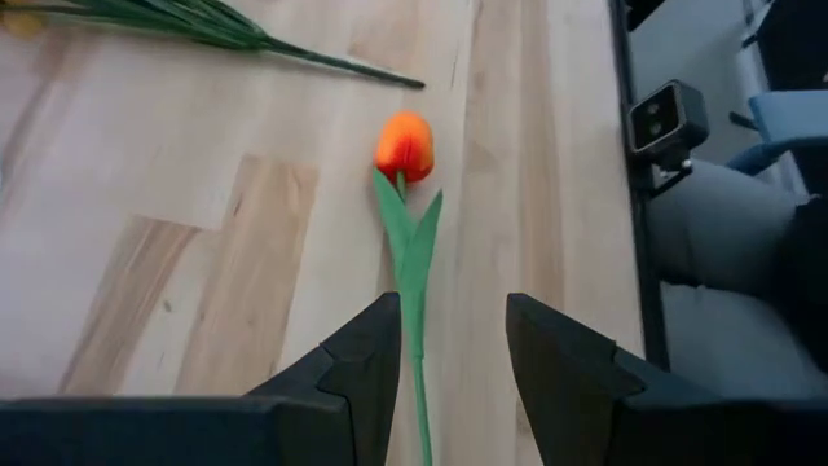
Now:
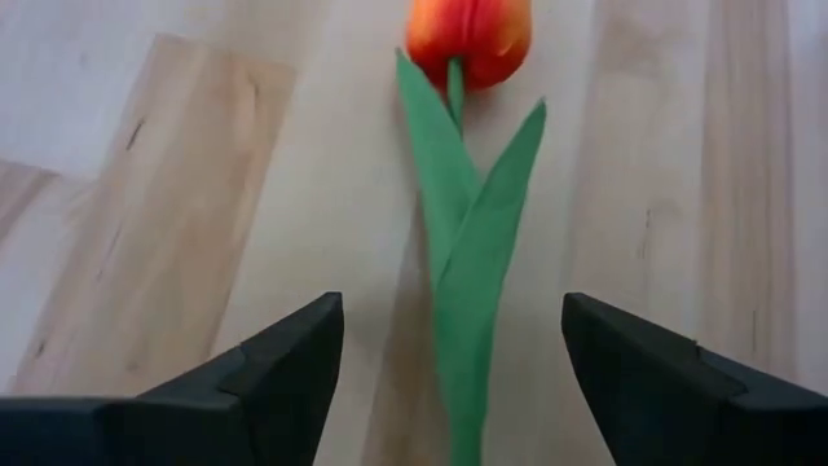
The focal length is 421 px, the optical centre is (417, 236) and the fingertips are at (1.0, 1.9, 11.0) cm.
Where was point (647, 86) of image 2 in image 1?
[491, 178]
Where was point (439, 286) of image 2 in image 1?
[399, 278]
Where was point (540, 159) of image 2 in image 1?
[441, 218]
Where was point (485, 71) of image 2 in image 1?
[414, 176]
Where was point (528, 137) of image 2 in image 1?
[435, 208]
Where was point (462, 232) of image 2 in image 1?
[408, 251]
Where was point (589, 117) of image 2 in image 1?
[463, 195]
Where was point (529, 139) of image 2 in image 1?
[436, 208]
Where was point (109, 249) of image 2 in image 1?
[230, 267]
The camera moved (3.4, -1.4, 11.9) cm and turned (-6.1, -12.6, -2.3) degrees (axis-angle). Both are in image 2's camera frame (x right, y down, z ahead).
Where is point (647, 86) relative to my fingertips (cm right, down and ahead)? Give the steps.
Match in image 1: (491, 178)
Lens distortion: small
Corrected for the turn = (491, 178) rotated by (6.1, 12.6, 2.3) degrees = (598, 131)
Disparity in x = 598 - 647 = -49 px
Pixels from centre = 598 - 417 = 181 px
Depth = (focal length * move right - pixels from centre * move ahead) / disparity = (421 * 3.4 - 181 * 11.9) / (-49) = (1431.4 - 2153.9) / (-49) = -722.5 / (-49) = 14.7 cm
Right of the camera = (x - centre x) * depth / focal length = (647 - 417) * 14.7 / 421 = 8.0 cm
Down from the camera = (y - centre y) * depth / focal length = (86 - 236) * 14.7 / 421 = -5.2 cm
From the fingertips = (right, down, depth) - fingertips = (8.0, -5.2, 14.7) - (1.0, 1.9, 11.0) = (7.0, -7.1, 3.7) cm
Between the fingers? no
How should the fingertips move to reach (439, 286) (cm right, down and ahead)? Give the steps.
Match in image 1: (399, 278)
Lens distortion: small
Corrected for the turn = (399, 278) rotated by (6.1, 12.6, 2.3) degrees = (492, 234)
Disparity in x = 492 - 439 = 53 px
Pixels from centre = 492 - 417 = 75 px
Depth = (focal length * move right - pixels from centre * move ahead) / disparity = (421 * 3.4 - 75 * 11.9) / 53 = (1431.4 - 892.5) / 53 = 538.9 / 53 = 10.2 cm
Right of the camera = (x - centre x) * depth / focal length = (439 - 417) * 10.2 / 421 = 0.5 cm
Down from the camera = (y - centre y) * depth / focal length = (286 - 236) * 10.2 / 421 = 1.2 cm
From the fingertips = (right, down, depth) - fingertips = (0.5, 1.2, 10.2) - (1.0, 1.9, 11.0) = (-0.5, -0.7, -0.8) cm
Between the fingers? yes
